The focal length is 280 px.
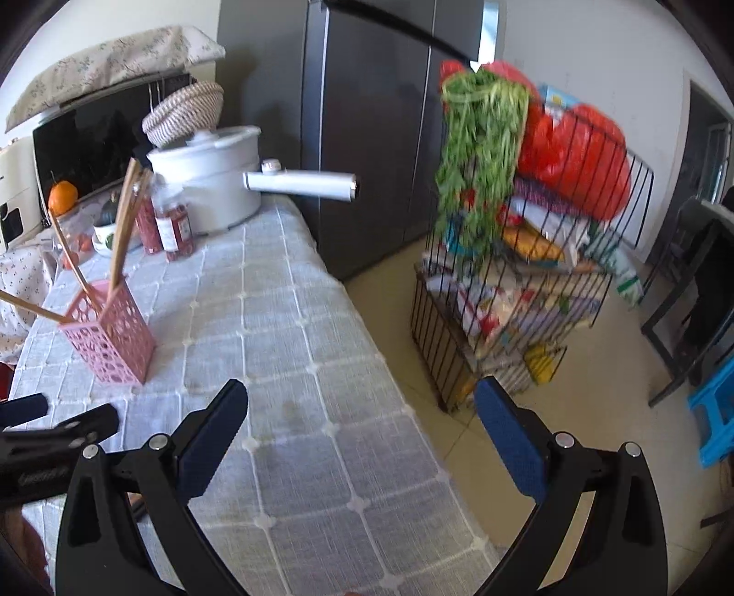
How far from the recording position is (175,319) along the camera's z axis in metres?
0.313

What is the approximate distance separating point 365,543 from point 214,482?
0.129m

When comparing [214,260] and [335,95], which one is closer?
[214,260]

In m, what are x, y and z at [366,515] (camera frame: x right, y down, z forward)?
(0.003, 0.158, 0.166)

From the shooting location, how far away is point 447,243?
17.50 inches

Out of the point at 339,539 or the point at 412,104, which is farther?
the point at 412,104

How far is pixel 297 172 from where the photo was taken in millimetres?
439

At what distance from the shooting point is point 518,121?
202mm

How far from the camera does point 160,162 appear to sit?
352 mm

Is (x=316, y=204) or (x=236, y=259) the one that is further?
(x=316, y=204)

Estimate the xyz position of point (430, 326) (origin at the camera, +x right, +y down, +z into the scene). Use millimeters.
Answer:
(143, 47, 573)

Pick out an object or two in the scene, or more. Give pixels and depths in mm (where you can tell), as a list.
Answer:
- wire rack (528, 284)
- white pot (211, 179): 400 mm
- blue stool (716, 408)
- microwave (92, 142)

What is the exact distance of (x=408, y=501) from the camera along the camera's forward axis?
0.577ft

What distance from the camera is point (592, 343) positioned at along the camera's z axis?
0.743 meters

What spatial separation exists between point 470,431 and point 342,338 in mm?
429

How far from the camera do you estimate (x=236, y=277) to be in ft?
1.260

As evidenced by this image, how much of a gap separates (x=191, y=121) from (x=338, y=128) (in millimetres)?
319

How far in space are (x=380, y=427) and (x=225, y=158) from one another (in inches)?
18.11
